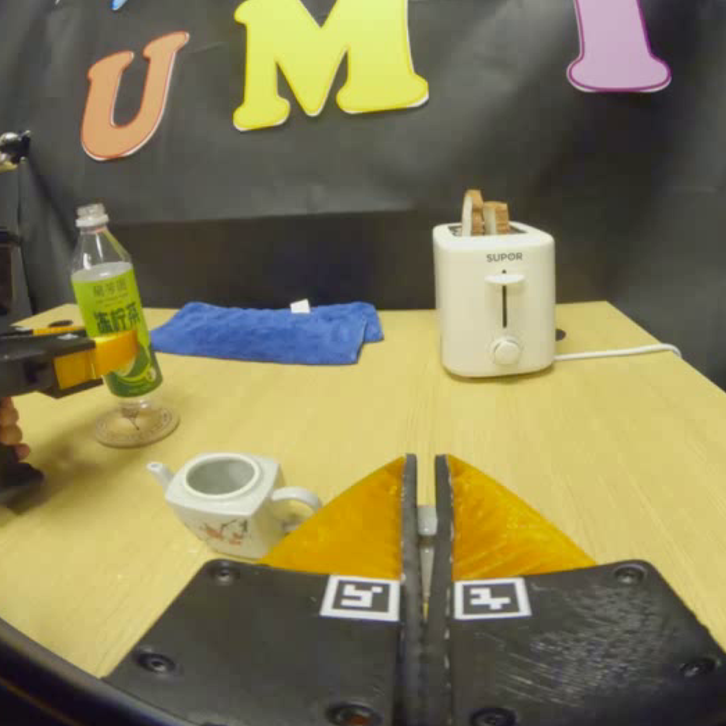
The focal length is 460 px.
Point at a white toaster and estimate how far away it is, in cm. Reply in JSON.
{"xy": [493, 268], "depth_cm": 45.6}
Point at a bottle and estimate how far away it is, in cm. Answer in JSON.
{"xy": [104, 285], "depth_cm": 31.2}
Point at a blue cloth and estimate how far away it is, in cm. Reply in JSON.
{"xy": [235, 333], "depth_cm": 61.7}
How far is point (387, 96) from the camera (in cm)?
66.0
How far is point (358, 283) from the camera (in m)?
0.76
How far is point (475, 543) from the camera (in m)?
0.09
